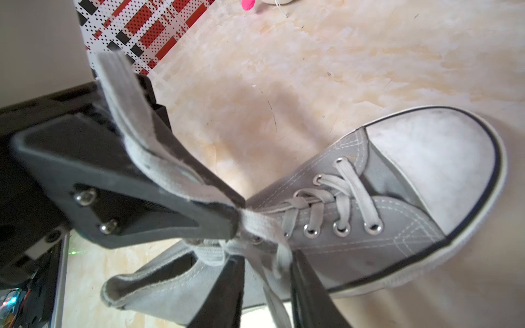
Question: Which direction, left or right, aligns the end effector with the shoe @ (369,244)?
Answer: right

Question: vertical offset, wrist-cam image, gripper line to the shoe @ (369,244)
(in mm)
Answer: up by 6

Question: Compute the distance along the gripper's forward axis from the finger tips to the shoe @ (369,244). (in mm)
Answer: 8

